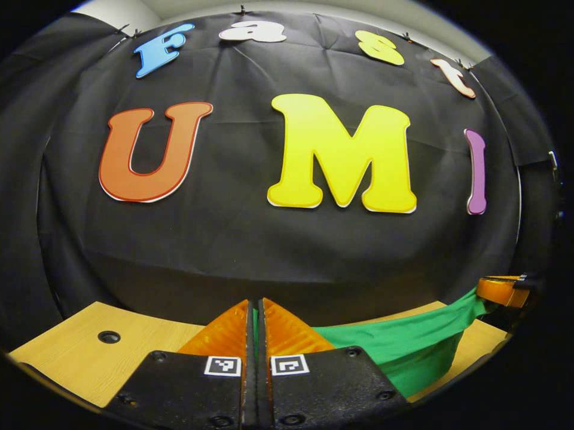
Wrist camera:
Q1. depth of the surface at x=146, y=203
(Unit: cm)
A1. approximately 32.3 centimeters

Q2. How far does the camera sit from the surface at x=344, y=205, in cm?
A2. approximately 37.6 centimeters

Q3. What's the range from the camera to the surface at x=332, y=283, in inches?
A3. approximately 14.9 inches

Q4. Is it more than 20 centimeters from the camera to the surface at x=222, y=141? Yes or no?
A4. yes

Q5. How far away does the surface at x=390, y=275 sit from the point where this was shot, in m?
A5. approximately 0.398 meters

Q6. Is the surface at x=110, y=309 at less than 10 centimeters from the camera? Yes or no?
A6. no

